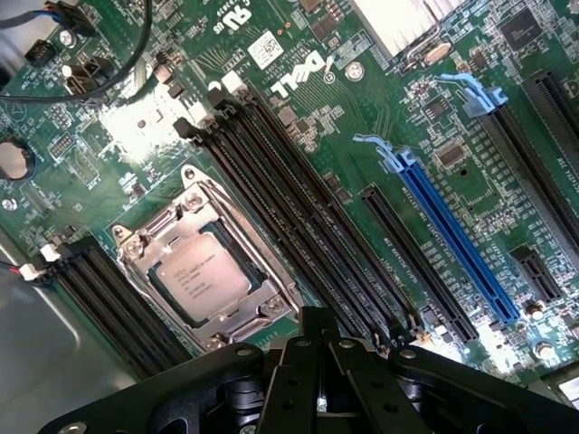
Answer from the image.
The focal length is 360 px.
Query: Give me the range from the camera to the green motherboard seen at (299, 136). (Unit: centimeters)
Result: 17.0 cm
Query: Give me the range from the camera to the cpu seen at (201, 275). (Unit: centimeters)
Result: 19.0 cm
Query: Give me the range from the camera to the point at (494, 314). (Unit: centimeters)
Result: 17.7 cm
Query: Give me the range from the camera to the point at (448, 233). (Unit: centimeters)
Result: 16.0 cm
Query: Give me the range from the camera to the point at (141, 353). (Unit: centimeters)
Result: 21.7 cm
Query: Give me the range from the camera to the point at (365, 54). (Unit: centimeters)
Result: 15.6 cm
